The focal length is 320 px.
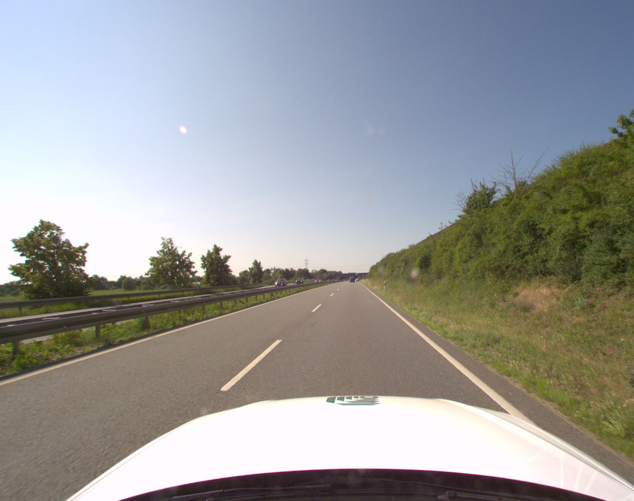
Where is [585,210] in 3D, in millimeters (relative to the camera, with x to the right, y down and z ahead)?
(7706, -1125, 8552)

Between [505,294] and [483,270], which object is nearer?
[505,294]

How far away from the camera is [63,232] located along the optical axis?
25.5 metres

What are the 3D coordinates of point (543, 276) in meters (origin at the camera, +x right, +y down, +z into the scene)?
(8.26, 0.93, 10.81)

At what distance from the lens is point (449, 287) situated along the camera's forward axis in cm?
1865

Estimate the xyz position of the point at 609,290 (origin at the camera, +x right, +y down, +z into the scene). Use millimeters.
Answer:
(7551, 1021, 7469)

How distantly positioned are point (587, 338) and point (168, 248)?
41.9 m

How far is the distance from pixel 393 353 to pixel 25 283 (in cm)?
2906

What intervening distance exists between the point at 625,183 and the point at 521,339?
5898 mm

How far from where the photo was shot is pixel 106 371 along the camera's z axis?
5.65 m

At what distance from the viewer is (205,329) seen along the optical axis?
397 inches

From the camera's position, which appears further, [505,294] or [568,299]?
[505,294]

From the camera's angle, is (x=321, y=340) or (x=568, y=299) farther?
(x=568, y=299)

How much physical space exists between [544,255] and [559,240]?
891 mm

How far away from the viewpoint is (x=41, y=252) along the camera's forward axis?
2519 cm

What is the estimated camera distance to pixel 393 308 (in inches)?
581

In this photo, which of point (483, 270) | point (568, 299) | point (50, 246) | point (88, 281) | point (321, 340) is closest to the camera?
point (321, 340)

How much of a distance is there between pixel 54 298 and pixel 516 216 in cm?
2918

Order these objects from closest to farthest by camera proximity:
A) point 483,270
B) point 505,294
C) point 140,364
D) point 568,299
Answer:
point 140,364
point 568,299
point 505,294
point 483,270

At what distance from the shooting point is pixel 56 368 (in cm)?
605

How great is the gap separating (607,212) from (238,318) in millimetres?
12352

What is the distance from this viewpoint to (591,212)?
806 centimetres

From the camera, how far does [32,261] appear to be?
23970mm
